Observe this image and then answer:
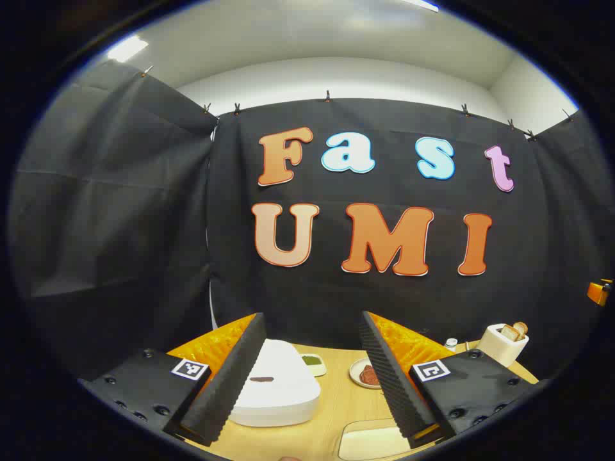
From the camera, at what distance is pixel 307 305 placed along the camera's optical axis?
2.584ft

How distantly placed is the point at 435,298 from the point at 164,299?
43.04 inches

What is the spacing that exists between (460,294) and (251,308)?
0.918 meters

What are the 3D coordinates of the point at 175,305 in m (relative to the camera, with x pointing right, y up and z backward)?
(-0.582, -0.368, -0.703)

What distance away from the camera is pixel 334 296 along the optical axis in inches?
29.91

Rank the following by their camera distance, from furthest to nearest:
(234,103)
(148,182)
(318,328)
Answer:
(234,103)
(318,328)
(148,182)

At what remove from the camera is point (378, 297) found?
0.710 m

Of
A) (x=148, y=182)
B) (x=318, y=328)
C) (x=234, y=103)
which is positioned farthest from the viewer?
(x=234, y=103)

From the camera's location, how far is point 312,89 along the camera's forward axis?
0.909m

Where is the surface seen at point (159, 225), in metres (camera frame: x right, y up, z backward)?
(-0.594, 0.023, -0.663)

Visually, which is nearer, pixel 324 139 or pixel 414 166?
pixel 414 166

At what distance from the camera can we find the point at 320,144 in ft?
2.717

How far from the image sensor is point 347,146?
79.4 cm

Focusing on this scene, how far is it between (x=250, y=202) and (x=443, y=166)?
2.840 feet

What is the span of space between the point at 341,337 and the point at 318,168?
2.663ft

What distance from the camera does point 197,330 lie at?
2.632 feet

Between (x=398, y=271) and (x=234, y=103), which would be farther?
(x=234, y=103)

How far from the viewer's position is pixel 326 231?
786mm

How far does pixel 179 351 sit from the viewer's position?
2.55 inches

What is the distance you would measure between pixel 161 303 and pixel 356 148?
1096 mm

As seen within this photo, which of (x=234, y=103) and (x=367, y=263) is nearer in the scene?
(x=367, y=263)

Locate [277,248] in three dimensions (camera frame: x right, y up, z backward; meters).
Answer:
(-0.127, -0.083, -0.840)

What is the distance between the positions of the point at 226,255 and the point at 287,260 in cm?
32.5
